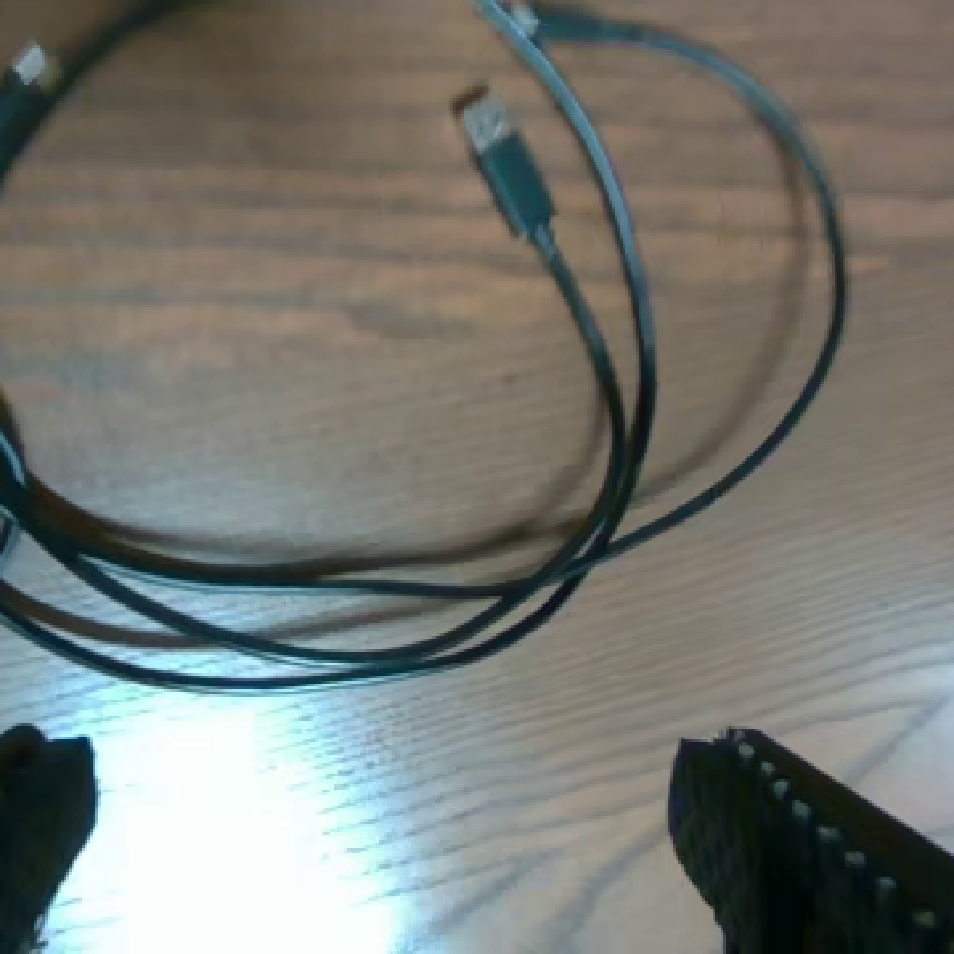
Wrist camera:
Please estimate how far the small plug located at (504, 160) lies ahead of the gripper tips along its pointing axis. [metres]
0.192 m

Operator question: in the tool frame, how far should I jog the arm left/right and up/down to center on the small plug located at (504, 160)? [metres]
right 0.035 m; up 0.045 m

